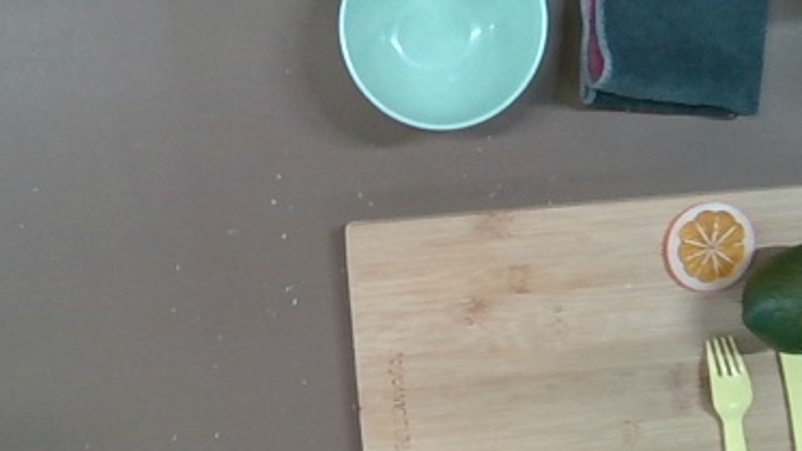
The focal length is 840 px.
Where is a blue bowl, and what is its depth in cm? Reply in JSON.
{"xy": [441, 9], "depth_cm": 51.0}
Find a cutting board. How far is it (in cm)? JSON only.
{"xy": [527, 342], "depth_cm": 54.3}
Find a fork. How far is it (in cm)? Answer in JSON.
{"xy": [729, 376], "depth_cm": 53.5}
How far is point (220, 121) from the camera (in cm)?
53.6
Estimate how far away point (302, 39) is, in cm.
52.8
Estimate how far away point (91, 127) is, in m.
0.538
